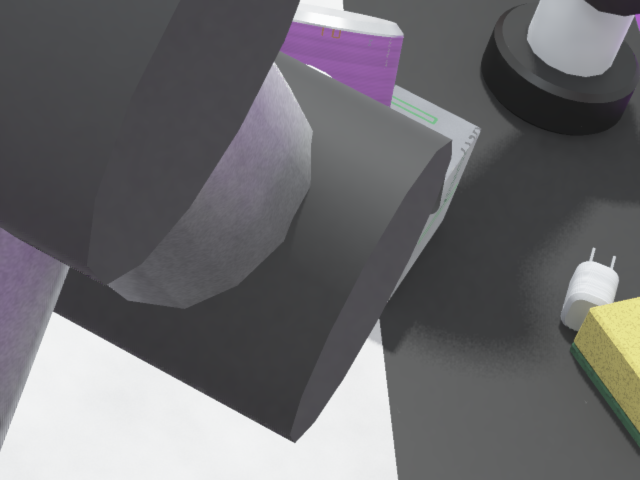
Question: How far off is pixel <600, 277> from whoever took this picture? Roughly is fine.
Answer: Estimated at 117 cm.

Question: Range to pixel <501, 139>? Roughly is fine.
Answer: Somewhere near 128 cm.

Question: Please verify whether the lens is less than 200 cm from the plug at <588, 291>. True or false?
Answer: True

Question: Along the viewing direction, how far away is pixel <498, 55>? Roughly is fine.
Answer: Looks like 129 cm.

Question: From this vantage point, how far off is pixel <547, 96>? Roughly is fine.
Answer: 128 cm from the camera.

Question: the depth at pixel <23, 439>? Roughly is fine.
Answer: That's 101 cm.

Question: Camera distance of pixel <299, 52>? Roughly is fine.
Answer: Somewhere near 88 cm.

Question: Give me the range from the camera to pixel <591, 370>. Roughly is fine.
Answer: About 114 cm.

